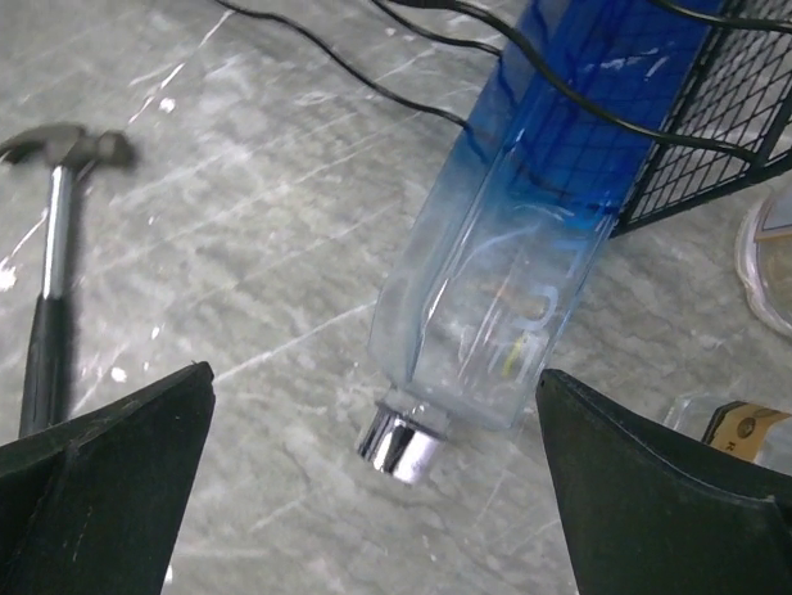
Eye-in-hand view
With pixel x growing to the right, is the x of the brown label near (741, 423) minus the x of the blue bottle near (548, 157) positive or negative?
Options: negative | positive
positive
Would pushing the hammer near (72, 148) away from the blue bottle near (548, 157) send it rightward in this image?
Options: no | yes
no
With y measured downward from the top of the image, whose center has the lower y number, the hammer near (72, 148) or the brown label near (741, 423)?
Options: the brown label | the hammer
the hammer
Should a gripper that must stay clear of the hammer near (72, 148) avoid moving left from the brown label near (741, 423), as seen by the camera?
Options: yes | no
yes
